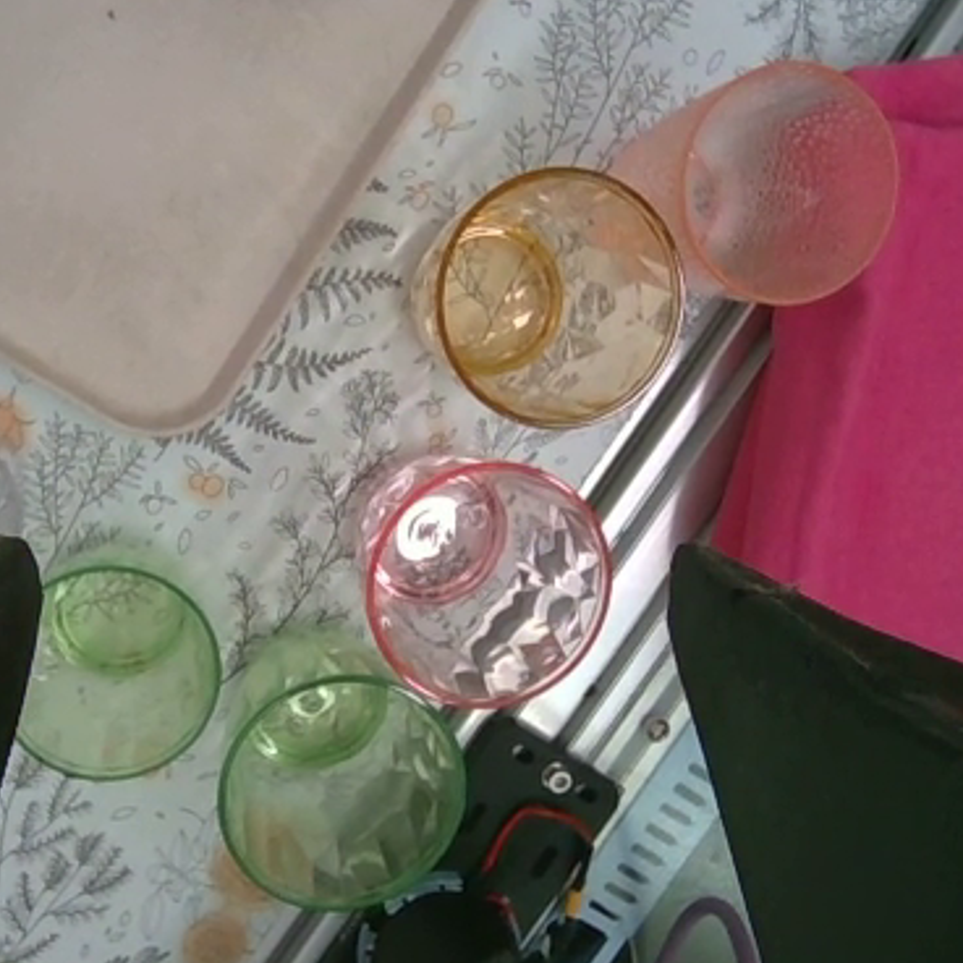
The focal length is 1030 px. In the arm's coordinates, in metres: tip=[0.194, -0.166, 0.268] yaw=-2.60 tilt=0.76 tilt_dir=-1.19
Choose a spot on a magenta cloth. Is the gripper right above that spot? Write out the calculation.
Magenta cloth: pixel (959, 456)
Where the gripper would land: (259, 405)
Error right in the image ≈ 0.274 m
Error up in the image ≈ -0.021 m
Image right, in the arm's axes = (cos(yaw), sin(yaw)) = (cos(-2.60), sin(-2.60)) = (-0.857, -0.516)
Image up, in the arm's axes = (-sin(yaw), cos(yaw)) = (0.516, -0.857)
Move = error right × image right + error up × image up = 0.274 × (-0.857, -0.516) + (-0.021) × (0.516, -0.857) = (-0.246, -0.123) m
Goal = tip + move = (0.194, -0.166) + (-0.246, -0.123) = (-0.052, -0.289) m
Length of the move = √((-0.246)² + (-0.123)²) = 0.275 m
Lined up (within 0.02 m)? 0.275 ≥ 0.02, so no
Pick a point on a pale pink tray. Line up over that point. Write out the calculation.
Pale pink tray: pixel (74, 66)
Where the gripper would land: (259, 405)
Error right in the image ≈ -0.067 m
Error up in the image ≈ 0.128 m
Image right, in the arm's axes = (cos(yaw), sin(yaw)) = (cos(-2.60), sin(-2.60)) = (-0.857, -0.516)
Image up, in the arm's axes = (-sin(yaw), cos(yaw)) = (0.516, -0.857)
Move = error right × image right + error up × image up = -0.067 × (-0.857, -0.516) + 0.128 × (0.516, -0.857) = (0.123, -0.075) m
Goal = tip + move = (0.194, -0.166) + (0.123, -0.075) = (0.317, -0.241) m
Length of the move = √(0.123² + (-0.075)²) = 0.144 m
Lined up before moving (within 0.02 m)? 0.144 ≥ 0.02, so no
